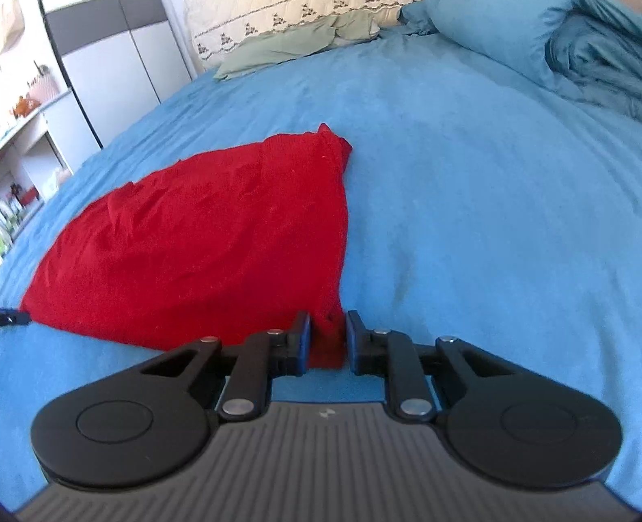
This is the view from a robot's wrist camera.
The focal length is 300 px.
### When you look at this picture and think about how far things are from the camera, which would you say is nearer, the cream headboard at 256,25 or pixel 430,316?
pixel 430,316

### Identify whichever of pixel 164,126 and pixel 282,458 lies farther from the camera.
pixel 164,126

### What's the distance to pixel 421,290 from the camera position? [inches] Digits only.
5.8

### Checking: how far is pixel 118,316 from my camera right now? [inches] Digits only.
6.6

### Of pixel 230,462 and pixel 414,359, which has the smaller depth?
pixel 230,462

